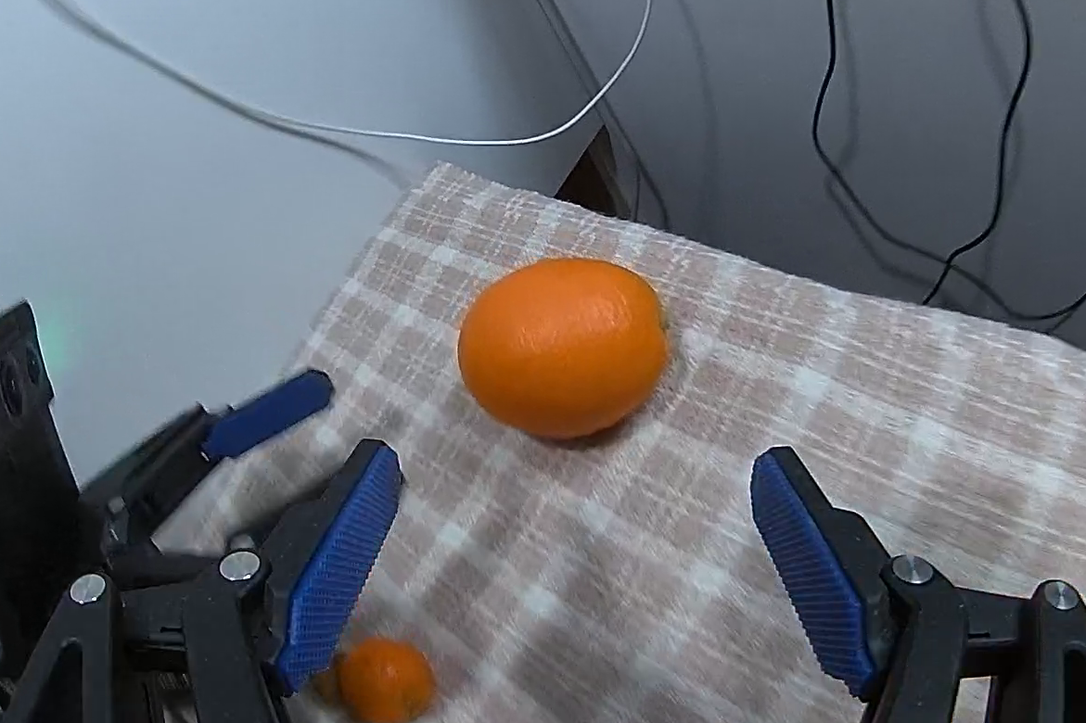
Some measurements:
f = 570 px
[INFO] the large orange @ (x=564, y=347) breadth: 2.8 inches
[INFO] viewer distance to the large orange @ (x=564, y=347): 7.0 inches
